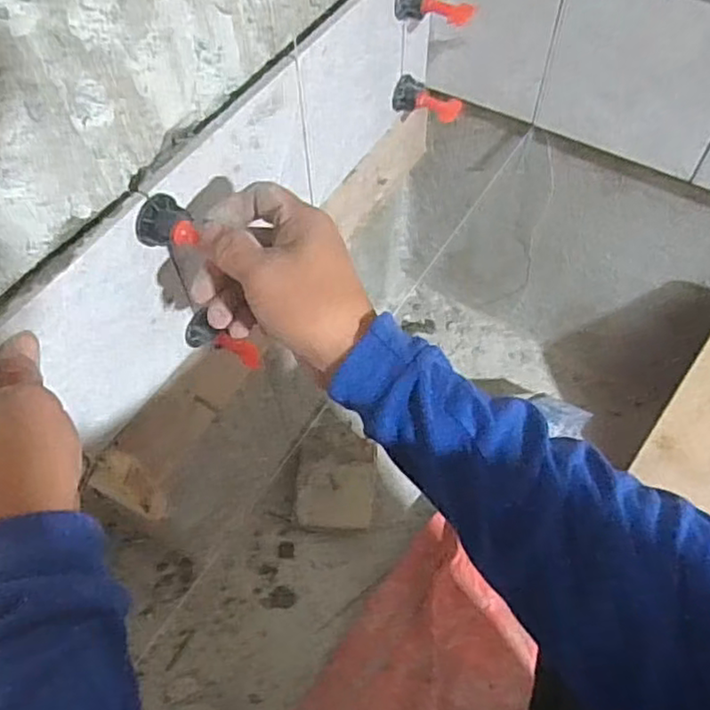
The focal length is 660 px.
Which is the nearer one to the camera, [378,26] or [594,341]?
[378,26]

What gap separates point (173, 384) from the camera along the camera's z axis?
495mm

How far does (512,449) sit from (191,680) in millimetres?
581

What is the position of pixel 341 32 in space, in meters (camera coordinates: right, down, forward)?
(-0.010, -0.235, 0.480)

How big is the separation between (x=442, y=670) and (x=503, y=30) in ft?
2.079

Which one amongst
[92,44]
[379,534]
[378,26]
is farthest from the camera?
[379,534]

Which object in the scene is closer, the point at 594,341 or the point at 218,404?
the point at 218,404

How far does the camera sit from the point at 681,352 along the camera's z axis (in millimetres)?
776

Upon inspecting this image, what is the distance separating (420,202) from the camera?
2.720 ft

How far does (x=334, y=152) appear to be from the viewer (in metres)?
0.559

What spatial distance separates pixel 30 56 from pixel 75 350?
0.525ft

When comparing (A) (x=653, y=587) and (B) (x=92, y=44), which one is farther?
(B) (x=92, y=44)

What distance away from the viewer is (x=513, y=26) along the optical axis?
22.26 inches

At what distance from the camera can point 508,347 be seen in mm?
929

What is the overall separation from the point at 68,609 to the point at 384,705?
532 mm

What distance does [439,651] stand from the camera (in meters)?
0.707

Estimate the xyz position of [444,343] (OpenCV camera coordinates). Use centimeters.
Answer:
(12.9, -1.6, 94.8)

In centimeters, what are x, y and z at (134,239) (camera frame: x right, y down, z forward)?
(-13.0, -6.8, 38.8)

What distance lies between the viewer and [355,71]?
52.5 centimetres

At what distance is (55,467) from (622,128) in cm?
53.4

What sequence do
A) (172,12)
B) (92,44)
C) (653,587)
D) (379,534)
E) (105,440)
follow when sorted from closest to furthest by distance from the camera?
(653,587) → (92,44) → (172,12) → (105,440) → (379,534)

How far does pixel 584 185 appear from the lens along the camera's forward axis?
67.9cm

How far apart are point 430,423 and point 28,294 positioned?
21.9 centimetres
